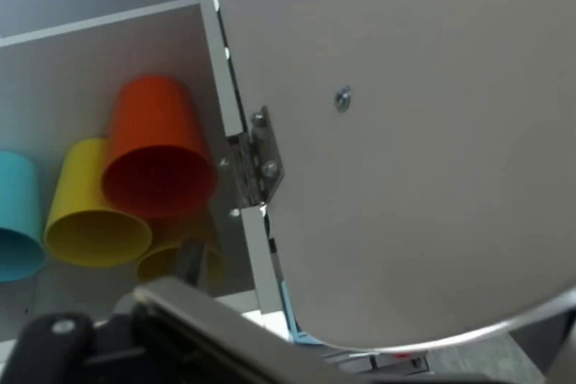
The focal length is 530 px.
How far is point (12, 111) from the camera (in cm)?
39.2
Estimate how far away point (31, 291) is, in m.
0.499
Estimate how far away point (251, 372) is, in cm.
8.4
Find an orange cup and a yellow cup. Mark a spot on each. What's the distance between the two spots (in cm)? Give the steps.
Orange cup: pixel (159, 174), depth: about 39.9 cm
Yellow cup: pixel (95, 237), depth: about 41.6 cm
Gap across the image: about 7.3 cm
Depth gap = 41.6 - 39.9 = 1.7 cm
Straight-line distance = sqrt(gap across the image^2 + depth gap^2) = sqrt(7.3^2 + 1.7^2) = 7.5 cm
